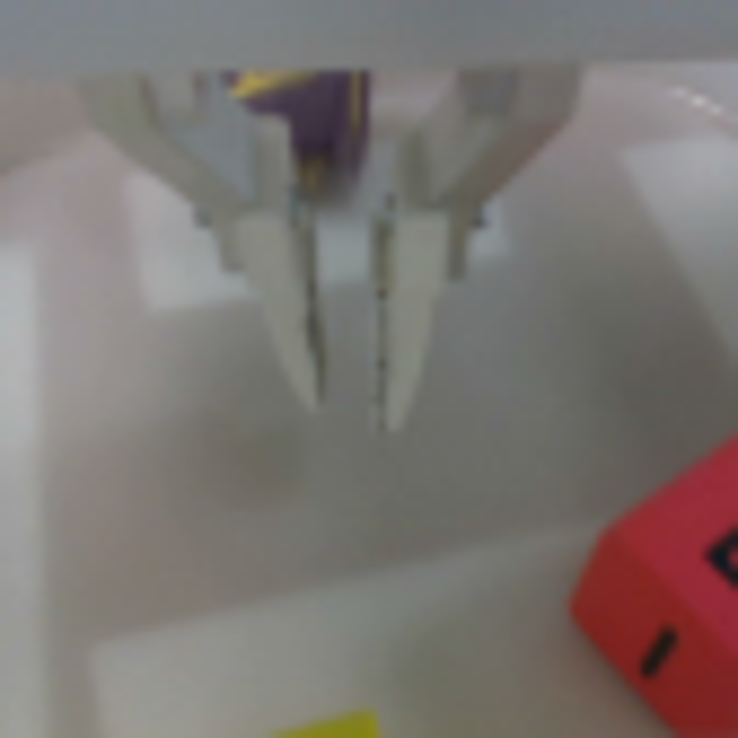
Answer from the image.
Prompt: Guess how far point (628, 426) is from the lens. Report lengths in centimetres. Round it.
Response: From the lens, point (628, 426) is about 20 cm away.

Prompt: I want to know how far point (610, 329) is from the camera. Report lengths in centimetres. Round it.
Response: Point (610, 329) is at a depth of 22 cm.

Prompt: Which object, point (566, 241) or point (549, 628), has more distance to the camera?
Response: Comparing point (566, 241) with point (549, 628), the object at greater depth is point (566, 241).

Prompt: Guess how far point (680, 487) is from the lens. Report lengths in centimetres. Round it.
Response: The distance between the lens and point (680, 487) is 15 cm.

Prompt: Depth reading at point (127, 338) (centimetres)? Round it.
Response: From the lens, point (127, 338) is about 22 cm away.

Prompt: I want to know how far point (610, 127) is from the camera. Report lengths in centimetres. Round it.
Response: Relative to the camera, point (610, 127) sits at a depth of 26 cm.

